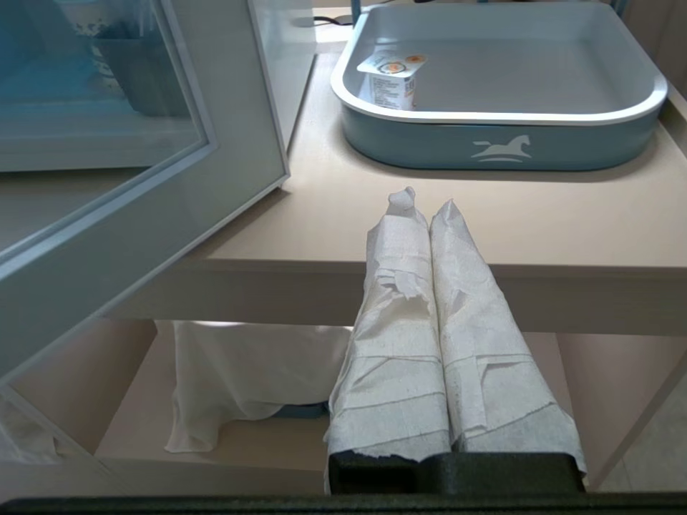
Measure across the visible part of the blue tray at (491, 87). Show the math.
Physical span ≈ 33.9 cm
Edge pixels: (333, 90), (668, 84)
Apparent span = √((668 − 333)² + (90 − 84)²) = 335 px
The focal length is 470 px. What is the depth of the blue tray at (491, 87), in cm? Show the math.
Distance from the camera = focal length × physical span / apparent span = 470 × 33.9 / 335 = 47.6 cm
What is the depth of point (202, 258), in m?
0.397
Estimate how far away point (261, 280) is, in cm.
41.2
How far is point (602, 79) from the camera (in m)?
0.590
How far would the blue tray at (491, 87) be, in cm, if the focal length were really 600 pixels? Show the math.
Distance from the camera = focal length × physical span / apparent span = 600 × 33.9 / 335 = 60.7 cm
